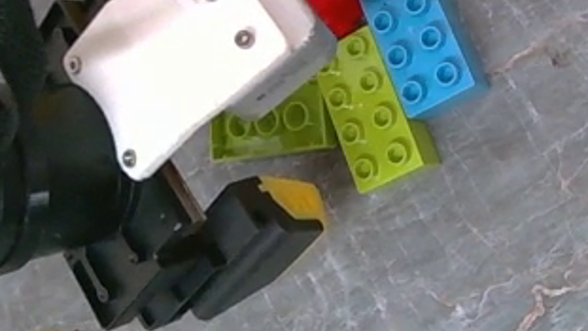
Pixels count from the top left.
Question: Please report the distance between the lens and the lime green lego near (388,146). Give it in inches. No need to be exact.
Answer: 12 in

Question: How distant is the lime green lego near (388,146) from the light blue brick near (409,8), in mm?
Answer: 56 mm

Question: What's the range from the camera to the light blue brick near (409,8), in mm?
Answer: 300 mm

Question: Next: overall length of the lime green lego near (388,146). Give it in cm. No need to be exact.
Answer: 6 cm

